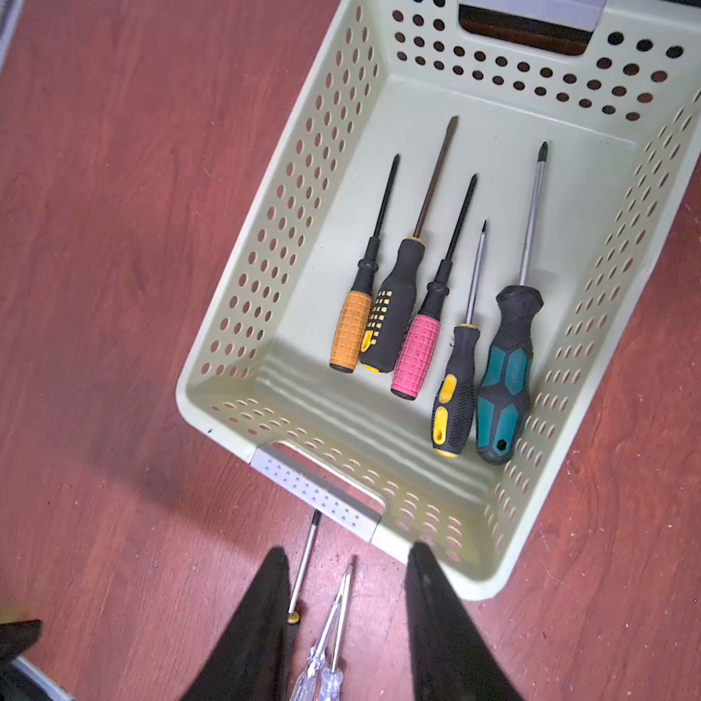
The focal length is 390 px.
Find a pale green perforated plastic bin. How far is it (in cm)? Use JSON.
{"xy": [621, 106], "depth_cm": 24.8}
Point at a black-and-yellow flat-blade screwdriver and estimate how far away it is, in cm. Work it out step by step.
Position in the image: (391, 315)
Opposite edges: (372, 371), (456, 116)
Apparent span = sqrt((456 - 372)**2 + (371 - 116)**2) = 268 px
Actual span ~ 19.1 cm
Distance = focal length * actual span / apparent span = 390 * 19.1 / 268 = 27.8 cm
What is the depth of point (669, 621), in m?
0.24
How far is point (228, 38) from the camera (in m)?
0.36
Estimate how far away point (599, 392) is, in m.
0.26
